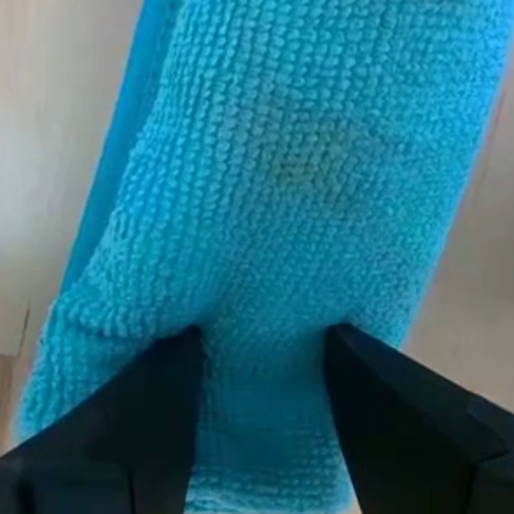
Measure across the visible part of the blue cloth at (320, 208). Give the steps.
True size ≈ 6.4 cm
Opposite edges: (105, 144), (441, 245)
Apparent size = √((441 − 105)² + (245 − 144)²) = 351 px
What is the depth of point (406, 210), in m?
0.103
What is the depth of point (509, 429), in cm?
6.5
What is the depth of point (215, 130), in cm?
9.4
